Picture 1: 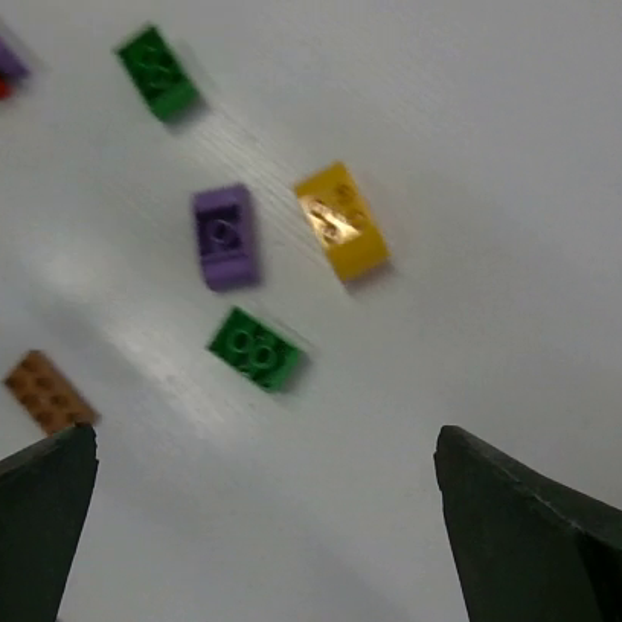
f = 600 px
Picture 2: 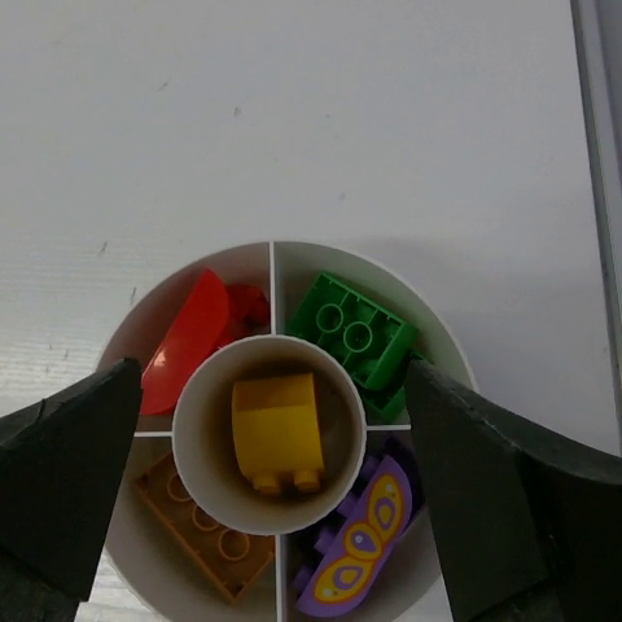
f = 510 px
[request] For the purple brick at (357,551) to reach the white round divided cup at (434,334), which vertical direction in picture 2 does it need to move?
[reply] up
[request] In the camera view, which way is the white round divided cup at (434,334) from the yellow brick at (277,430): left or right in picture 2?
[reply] right
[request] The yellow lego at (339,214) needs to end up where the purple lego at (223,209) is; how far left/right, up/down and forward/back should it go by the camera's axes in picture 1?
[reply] 6.6 centimeters left; 1.1 centimeters up; 3.2 centimeters forward
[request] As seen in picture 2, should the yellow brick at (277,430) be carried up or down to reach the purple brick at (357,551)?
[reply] down
